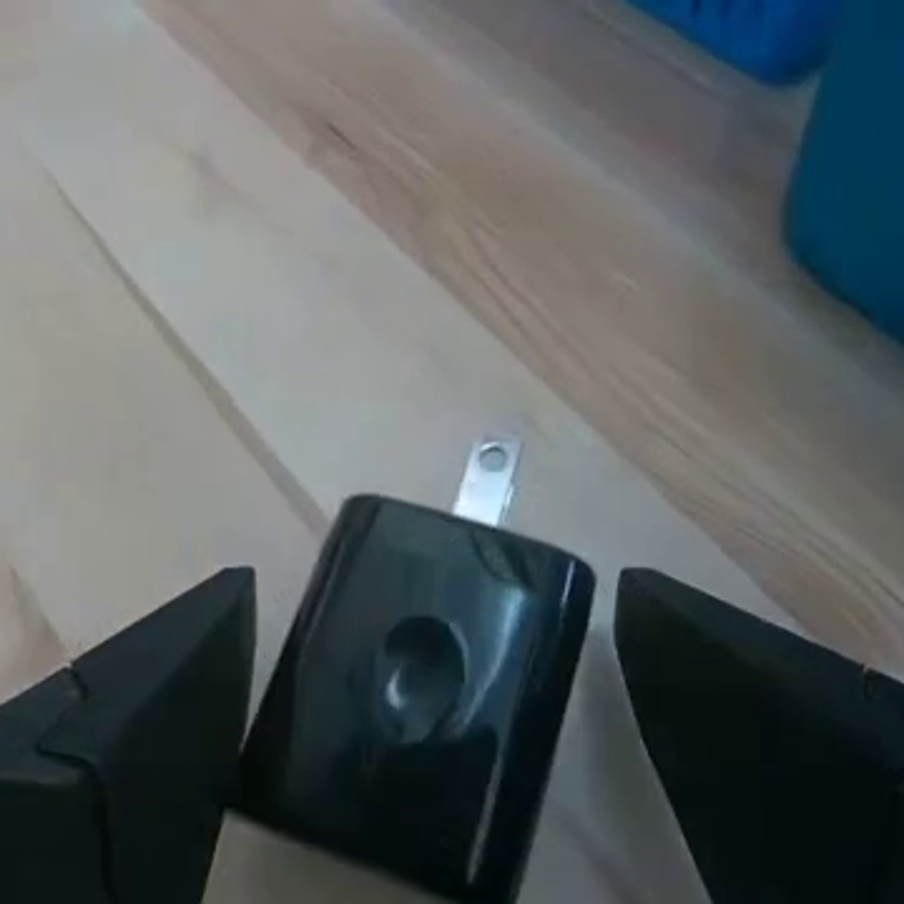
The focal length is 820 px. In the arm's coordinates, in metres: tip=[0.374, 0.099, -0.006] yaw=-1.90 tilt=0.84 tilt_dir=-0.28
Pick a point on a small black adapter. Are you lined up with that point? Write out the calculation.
Small black adapter: pixel (418, 684)
Where the gripper would land if lowered vertically: (441, 597)
Offset right in the image ≈ -0.003 m
Offset up in the image ≈ -0.016 m
Image right, in the arm's axes = (cos(yaw), sin(yaw)) = (cos(-1.90), sin(-1.90)) = (-0.323, -0.946)
Image up, in the arm's axes = (-sin(yaw), cos(yaw)) = (0.946, -0.323)
Move = offset right × image right + offset up × image up = -0.003 × (-0.323, -0.946) + (-0.016) × (0.946, -0.323) = (-0.014, 0.008) m
Target = tip + move = (0.374, 0.099) + (-0.014, 0.008) = (0.360, 0.107) m
Length of the move = √((-0.014)² + 0.008²) = 0.016 m
Lined up (within 0.02 m)? 0.016 < 0.02, so yes
